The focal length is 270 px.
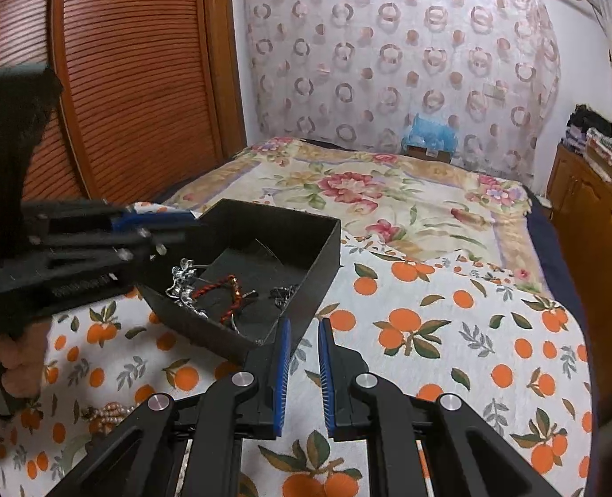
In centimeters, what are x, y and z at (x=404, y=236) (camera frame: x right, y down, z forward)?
(28.6, -3.7, 75.5)

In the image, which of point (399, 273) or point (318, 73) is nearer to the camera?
point (399, 273)

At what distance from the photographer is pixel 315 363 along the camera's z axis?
0.19 m

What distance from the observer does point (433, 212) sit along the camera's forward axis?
2.816 feet

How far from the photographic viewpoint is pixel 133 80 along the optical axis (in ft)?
2.35

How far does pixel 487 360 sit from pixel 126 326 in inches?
12.76

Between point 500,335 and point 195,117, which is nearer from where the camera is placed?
point 500,335

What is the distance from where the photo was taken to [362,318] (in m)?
0.21

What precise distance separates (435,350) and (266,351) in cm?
15.1

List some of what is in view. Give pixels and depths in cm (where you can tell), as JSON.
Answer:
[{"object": "pearl strand", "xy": [106, 417]}, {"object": "orange-print cloth", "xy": [460, 338], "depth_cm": 18.9}, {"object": "box", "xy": [318, 263], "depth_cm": 19.5}, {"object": "bracelet", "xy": [226, 291]}]

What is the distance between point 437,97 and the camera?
1.50m

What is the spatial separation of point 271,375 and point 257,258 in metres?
0.20

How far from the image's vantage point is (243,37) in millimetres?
1672

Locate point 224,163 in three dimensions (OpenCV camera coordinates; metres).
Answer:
(-0.383, -0.403, 1.213)

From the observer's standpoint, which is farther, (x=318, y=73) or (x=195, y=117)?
(x=318, y=73)

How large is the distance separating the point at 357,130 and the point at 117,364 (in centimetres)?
204.2

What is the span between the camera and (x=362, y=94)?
66.83 inches

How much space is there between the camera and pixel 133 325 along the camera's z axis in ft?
0.71
